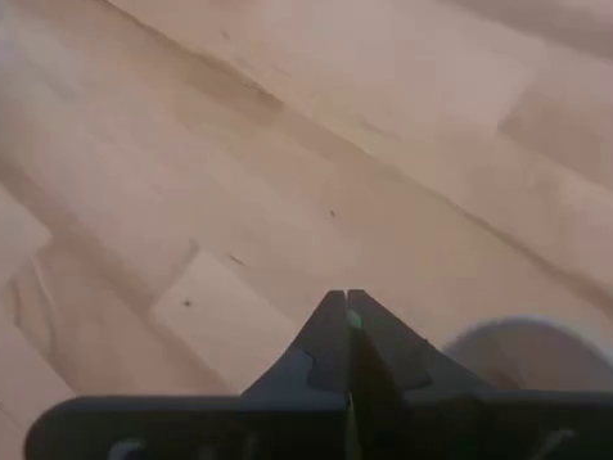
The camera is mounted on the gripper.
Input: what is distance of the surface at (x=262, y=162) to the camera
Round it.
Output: 0.23m
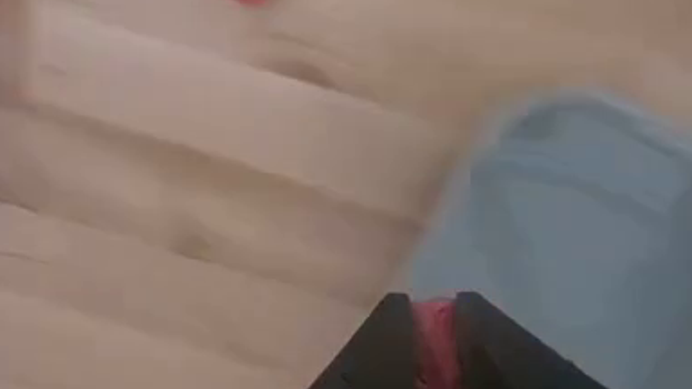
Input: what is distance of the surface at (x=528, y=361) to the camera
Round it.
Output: 0.07m
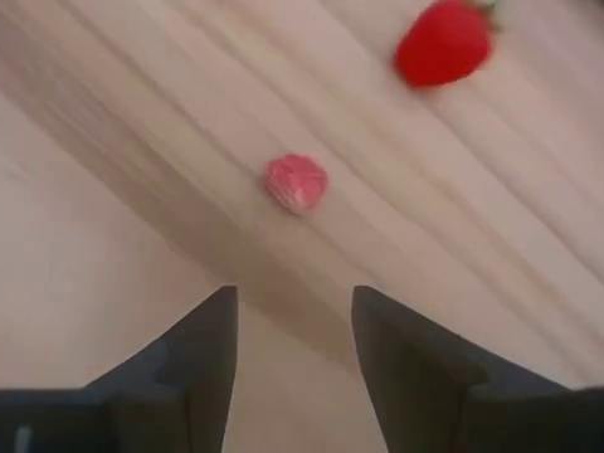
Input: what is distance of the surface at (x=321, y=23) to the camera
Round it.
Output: 0.22m
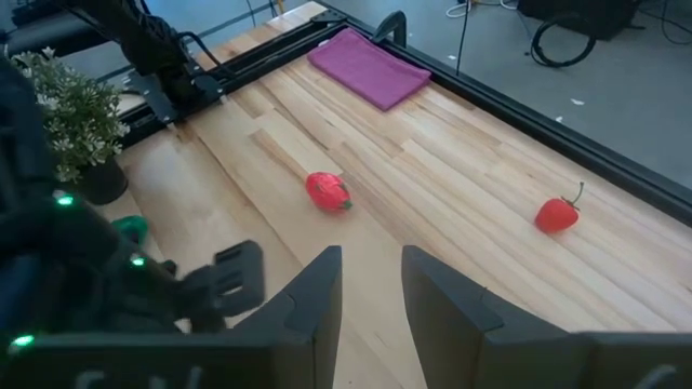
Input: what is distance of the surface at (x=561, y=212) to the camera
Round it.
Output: 0.42m
